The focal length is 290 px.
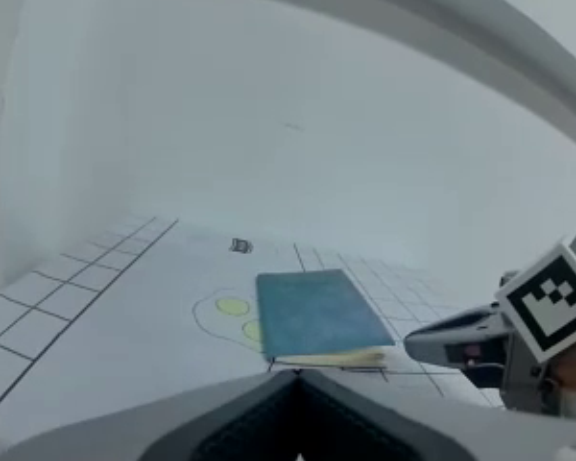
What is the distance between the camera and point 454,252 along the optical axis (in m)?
0.818

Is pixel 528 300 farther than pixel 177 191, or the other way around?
pixel 177 191

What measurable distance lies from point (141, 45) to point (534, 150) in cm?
118.4

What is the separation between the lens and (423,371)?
329 millimetres

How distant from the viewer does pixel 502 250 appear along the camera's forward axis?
2.770ft

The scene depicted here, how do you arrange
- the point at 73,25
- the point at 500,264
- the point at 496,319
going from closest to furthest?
the point at 496,319, the point at 73,25, the point at 500,264

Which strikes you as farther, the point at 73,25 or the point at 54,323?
the point at 73,25

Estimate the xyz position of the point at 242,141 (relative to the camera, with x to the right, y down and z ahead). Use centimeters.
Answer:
(-10.7, -21.0, 66.3)

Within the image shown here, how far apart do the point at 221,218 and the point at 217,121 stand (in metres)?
0.230

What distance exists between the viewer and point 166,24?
22.27 inches

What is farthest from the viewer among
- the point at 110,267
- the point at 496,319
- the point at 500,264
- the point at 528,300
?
the point at 500,264

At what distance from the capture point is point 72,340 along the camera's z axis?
9.41 inches

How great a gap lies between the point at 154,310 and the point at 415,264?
0.722 meters

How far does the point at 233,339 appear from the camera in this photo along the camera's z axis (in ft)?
1.050

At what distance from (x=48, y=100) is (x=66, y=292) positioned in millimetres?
510

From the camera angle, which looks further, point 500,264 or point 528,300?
point 500,264

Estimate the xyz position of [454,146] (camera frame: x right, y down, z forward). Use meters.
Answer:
(0.464, -0.237, 0.727)

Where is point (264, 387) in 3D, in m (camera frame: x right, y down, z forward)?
(-0.009, 0.054, 0.092)

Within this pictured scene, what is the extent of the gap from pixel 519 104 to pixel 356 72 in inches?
21.99

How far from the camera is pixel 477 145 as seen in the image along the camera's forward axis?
2.405 feet

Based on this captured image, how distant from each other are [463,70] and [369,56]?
289mm

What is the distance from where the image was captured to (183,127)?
2.095 feet

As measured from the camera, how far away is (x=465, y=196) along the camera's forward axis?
2.535ft
